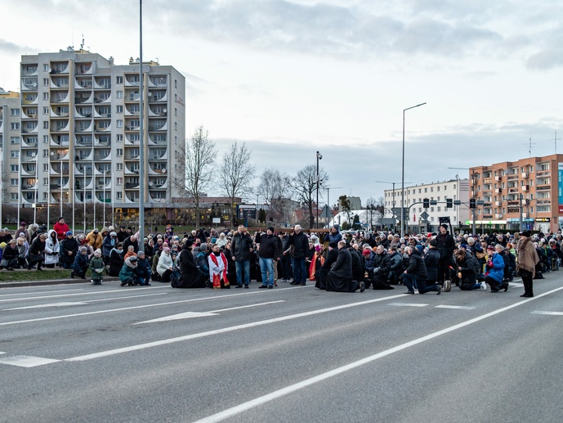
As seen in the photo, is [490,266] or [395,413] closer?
[395,413]

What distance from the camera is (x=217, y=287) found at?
19.3 metres

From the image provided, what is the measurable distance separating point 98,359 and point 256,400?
112 inches

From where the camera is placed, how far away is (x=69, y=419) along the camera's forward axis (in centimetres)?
540

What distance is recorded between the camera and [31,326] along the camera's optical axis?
425 inches

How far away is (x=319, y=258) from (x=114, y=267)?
25.3ft

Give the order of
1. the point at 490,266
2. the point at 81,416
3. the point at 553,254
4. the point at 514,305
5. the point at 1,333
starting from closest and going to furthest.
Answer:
the point at 81,416
the point at 1,333
the point at 514,305
the point at 490,266
the point at 553,254

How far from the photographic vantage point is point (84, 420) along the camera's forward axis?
5.38 meters

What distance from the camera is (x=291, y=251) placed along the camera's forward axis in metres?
20.5

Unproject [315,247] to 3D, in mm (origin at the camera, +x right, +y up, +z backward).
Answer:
(1288, -1354, -22746)

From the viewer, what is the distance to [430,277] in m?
18.1

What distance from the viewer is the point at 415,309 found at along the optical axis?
1388 centimetres

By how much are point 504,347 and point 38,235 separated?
18719 mm

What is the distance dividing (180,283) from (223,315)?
7002 millimetres

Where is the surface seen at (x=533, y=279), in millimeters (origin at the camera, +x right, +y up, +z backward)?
(10112, -2719, -24471)

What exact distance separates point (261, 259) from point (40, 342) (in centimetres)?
1092

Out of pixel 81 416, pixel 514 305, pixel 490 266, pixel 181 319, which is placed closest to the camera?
pixel 81 416

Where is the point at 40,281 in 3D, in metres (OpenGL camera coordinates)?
(-8.13, -2.34, -20.15)

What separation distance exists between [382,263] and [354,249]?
1377mm

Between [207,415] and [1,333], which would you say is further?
[1,333]

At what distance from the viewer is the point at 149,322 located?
1132 cm

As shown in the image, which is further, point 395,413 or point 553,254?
point 553,254

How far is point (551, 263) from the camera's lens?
3042 cm
